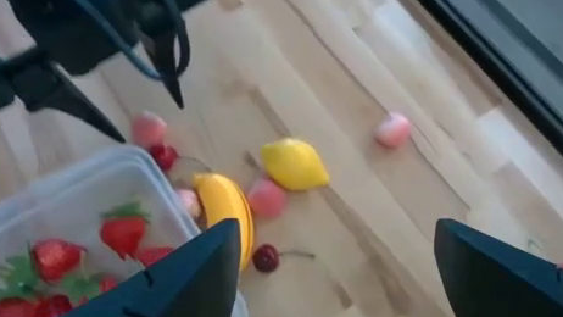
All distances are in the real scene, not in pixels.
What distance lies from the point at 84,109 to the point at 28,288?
13.5 cm

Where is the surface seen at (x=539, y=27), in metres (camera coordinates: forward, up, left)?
(1.353, 0.468, -0.919)

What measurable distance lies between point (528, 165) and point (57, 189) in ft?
1.462

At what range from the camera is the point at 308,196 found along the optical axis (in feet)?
1.190

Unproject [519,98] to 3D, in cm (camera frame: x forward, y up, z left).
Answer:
(41.2, 6.5, -25.8)

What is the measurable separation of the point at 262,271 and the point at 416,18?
0.336 m

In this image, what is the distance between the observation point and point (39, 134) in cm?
37.3

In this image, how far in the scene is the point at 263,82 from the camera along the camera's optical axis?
1.344 ft

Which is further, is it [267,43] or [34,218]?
[267,43]

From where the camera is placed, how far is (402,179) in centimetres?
37.5

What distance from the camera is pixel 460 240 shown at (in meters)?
0.090

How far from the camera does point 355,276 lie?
336 millimetres

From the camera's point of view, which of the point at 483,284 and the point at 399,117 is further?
the point at 399,117

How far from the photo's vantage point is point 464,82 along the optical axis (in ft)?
1.395

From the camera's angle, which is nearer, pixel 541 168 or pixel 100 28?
pixel 100 28

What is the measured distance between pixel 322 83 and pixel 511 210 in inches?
8.88

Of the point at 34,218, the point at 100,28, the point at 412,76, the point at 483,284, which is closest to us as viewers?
the point at 483,284

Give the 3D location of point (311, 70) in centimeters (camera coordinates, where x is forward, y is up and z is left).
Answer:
(42.0, 9.3, -3.2)

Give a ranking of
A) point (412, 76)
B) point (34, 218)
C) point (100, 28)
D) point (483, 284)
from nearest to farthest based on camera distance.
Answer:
1. point (483, 284)
2. point (100, 28)
3. point (34, 218)
4. point (412, 76)

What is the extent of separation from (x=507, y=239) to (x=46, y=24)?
39.6 cm

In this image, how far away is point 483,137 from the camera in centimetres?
39.9

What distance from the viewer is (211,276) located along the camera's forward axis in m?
0.081

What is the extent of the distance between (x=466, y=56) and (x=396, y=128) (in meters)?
0.155
